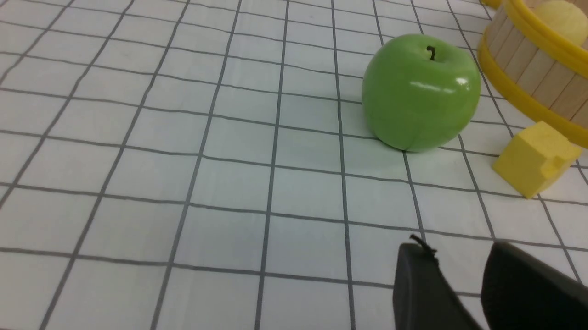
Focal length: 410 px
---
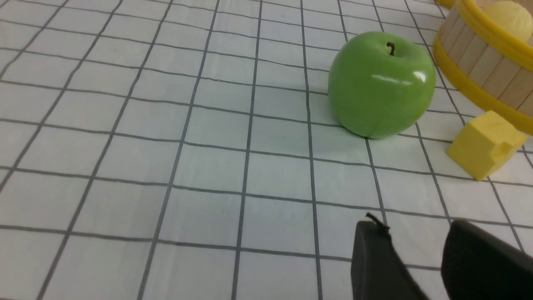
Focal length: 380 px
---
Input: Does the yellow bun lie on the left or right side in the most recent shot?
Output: Right.
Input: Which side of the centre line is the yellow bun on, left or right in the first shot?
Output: Right.
